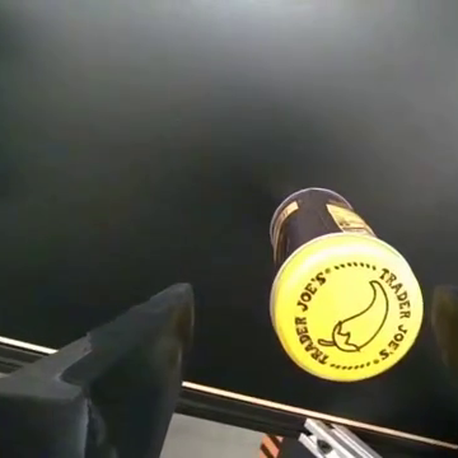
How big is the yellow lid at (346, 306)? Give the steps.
Real size ≈ 5.0 cm
Endpoints: (313, 239), (379, 373)
Size in pixels = √((379 − 313)² + (373 − 239)²) = 149 px
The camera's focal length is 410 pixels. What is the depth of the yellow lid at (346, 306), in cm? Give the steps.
Depth = focal length × real size / size in pixels = 410 × 5.0 / 149 = 13.8 cm
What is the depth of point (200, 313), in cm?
25.6
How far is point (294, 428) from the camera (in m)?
0.279
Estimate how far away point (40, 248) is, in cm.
24.2
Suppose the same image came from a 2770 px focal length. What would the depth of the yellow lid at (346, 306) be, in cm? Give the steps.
Depth = focal length × real size / size in pixels = 2770 × 5.0 / 149 = 93.0 cm
